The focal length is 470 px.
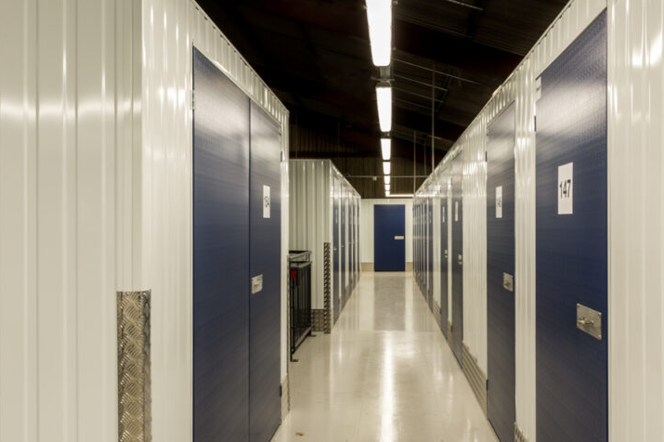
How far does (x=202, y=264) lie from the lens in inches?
92.6

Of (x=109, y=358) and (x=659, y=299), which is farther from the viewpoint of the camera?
(x=109, y=358)

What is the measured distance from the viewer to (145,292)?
1.82m

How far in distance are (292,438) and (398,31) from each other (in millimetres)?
4892

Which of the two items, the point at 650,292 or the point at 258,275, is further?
the point at 258,275

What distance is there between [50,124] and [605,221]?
2159 mm

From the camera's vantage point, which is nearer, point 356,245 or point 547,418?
point 547,418

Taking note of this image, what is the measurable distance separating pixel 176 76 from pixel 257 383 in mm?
2088

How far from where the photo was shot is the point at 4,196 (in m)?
1.86

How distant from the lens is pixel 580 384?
6.58 feet

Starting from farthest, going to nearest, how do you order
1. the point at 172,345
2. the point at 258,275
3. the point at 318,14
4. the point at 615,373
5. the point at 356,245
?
the point at 356,245 > the point at 318,14 > the point at 258,275 > the point at 172,345 > the point at 615,373

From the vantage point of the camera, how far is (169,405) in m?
2.00

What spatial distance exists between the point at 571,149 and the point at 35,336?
2.36 meters

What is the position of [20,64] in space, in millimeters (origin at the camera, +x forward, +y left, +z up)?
(1871, 1141, 577)

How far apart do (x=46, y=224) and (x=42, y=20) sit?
2.48 feet

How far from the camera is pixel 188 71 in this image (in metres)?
2.21

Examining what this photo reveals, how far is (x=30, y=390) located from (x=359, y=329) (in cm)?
637

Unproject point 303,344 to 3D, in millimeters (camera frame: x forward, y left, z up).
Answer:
(6900, 397, -1814)

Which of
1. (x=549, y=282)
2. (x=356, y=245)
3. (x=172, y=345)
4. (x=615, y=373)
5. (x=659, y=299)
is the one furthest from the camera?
(x=356, y=245)

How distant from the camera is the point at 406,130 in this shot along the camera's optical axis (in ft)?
44.5

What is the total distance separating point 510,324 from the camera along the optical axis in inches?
128

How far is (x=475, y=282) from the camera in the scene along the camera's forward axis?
4617 millimetres

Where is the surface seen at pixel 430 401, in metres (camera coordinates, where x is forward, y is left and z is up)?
(4.51, -0.97, -1.77)
